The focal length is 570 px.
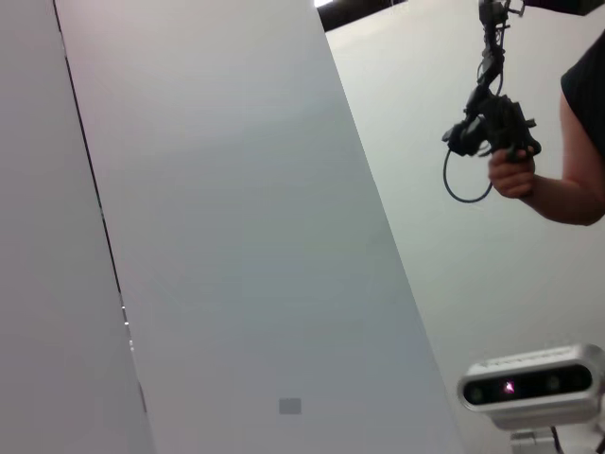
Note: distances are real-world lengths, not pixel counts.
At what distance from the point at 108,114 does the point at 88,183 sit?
0.392 ft

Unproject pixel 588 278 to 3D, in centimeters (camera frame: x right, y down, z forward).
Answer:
(96.7, 16.2, 192.5)

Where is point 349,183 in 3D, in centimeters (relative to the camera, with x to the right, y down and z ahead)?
(7.8, -6.7, 84.1)

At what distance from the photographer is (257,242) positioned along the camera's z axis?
83.0 cm

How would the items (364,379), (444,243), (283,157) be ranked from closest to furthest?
(364,379) → (283,157) → (444,243)

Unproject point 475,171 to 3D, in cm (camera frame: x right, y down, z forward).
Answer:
(67.8, -21.9, 218.3)

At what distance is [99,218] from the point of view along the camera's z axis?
33.99 inches

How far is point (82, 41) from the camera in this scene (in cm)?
95.8

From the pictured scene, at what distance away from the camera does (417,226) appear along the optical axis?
2.094 metres

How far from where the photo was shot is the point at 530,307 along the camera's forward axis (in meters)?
1.942

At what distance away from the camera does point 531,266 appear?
6.497ft

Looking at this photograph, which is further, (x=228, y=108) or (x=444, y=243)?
(x=444, y=243)

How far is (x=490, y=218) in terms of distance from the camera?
2056mm

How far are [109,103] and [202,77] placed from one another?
155 mm

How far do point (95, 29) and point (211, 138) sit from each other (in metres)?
0.289

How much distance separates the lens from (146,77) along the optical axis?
0.925 m

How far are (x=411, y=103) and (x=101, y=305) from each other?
5.440ft

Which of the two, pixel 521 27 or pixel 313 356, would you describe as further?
pixel 521 27

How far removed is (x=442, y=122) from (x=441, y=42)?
314 millimetres

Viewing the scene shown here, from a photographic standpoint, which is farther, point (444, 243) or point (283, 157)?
point (444, 243)

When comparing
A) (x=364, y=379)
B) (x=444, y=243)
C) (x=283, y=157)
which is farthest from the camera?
(x=444, y=243)

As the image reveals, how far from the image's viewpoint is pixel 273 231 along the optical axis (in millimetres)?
832

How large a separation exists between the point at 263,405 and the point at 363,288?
206mm
